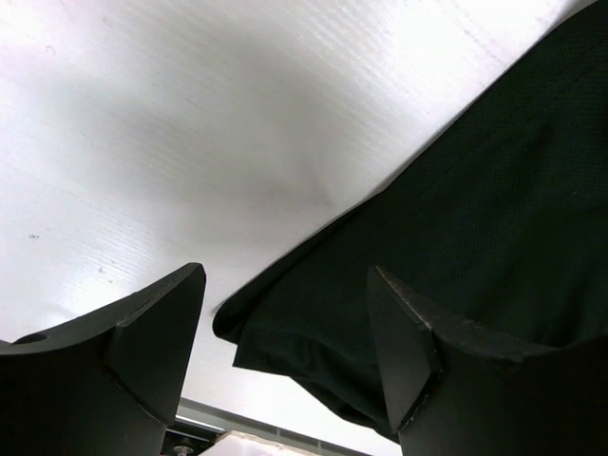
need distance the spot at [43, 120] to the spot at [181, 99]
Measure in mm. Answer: 63 mm
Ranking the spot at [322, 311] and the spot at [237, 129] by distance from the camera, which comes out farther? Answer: The spot at [322, 311]
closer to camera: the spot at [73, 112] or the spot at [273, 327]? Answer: The spot at [73, 112]
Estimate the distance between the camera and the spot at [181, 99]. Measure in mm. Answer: 147 mm
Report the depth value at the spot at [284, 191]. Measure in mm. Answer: 174 mm
